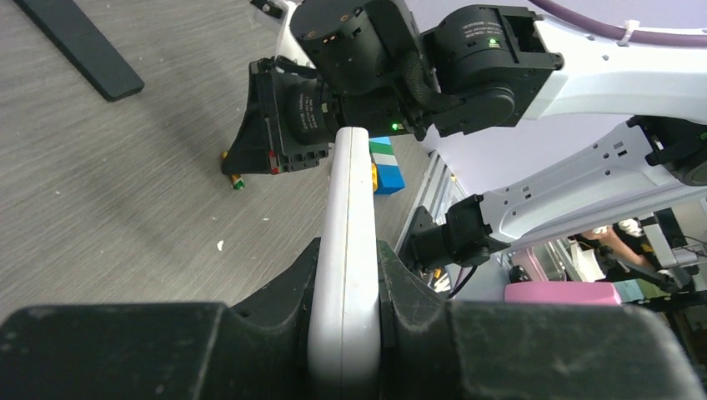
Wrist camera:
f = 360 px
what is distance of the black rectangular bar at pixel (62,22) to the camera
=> Around 30.4 centimeters.
